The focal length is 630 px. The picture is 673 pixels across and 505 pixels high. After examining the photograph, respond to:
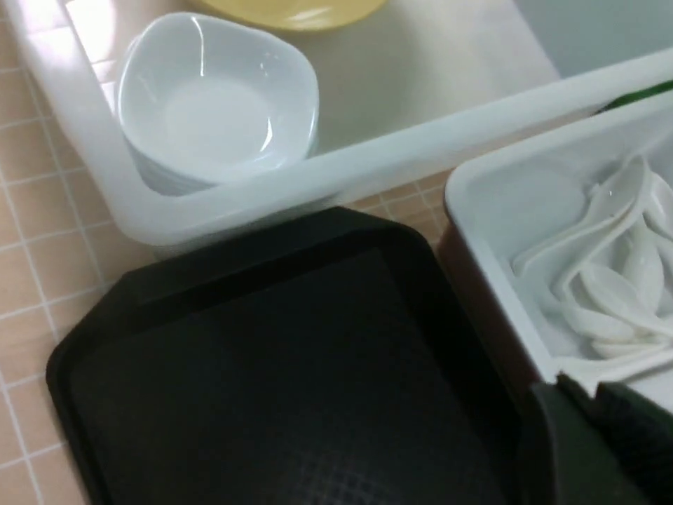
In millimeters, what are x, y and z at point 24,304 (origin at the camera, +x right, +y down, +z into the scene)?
(-210, 35, 434)

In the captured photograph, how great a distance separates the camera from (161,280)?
0.434m

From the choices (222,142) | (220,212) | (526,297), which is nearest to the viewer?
(220,212)

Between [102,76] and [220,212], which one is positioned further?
[102,76]

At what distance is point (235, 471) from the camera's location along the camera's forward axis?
0.428m

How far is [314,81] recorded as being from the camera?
44.3 cm

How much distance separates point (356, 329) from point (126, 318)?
168 mm

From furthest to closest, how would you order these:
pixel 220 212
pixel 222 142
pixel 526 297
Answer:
pixel 526 297, pixel 222 142, pixel 220 212

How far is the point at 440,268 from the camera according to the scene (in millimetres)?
517

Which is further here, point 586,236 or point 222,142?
point 586,236

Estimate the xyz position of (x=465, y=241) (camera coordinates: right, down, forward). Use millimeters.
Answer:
(89, -8, 440)

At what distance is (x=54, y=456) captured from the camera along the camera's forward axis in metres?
0.404

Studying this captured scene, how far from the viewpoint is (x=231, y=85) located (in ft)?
1.475

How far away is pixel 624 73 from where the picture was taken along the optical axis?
1.541 feet

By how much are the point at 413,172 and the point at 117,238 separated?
0.235m

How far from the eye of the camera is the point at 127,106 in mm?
420

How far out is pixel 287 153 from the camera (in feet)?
1.398

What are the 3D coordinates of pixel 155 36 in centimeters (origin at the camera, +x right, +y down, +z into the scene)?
(-12.2, -14.5, 43.4)

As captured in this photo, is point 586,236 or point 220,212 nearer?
point 220,212

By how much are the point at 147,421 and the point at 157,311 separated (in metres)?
0.074

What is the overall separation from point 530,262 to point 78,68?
37.4 centimetres

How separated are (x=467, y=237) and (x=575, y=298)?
166 millimetres

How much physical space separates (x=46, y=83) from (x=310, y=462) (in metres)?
0.291
